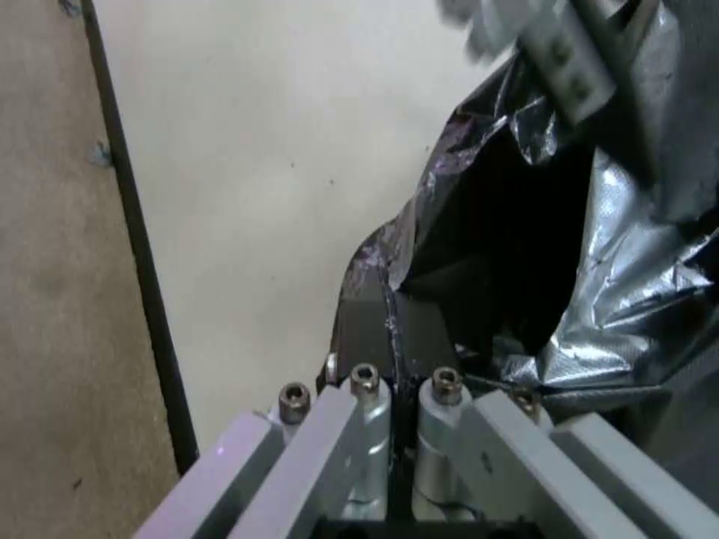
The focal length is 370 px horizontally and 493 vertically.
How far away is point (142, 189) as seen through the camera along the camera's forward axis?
71.5cm

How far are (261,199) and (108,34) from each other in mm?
633

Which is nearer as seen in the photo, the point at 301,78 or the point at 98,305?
the point at 301,78

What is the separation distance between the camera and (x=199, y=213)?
58.8cm

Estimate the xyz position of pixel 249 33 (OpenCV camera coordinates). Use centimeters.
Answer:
(-15.3, -24.5, 49.5)

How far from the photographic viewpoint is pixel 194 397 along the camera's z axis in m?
0.613

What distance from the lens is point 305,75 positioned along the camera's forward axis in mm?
428

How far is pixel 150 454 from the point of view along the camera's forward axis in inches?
22.94

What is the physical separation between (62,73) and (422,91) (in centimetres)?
85.9

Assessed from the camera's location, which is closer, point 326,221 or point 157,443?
point 326,221

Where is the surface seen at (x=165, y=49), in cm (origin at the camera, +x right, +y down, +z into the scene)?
(-35.5, -30.2, 64.9)

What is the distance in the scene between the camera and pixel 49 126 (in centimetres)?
70.7

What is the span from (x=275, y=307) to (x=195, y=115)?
11.83 inches

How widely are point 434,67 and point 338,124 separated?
0.386ft

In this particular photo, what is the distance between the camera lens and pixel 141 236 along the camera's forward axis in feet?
2.260

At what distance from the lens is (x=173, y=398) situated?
1.991ft
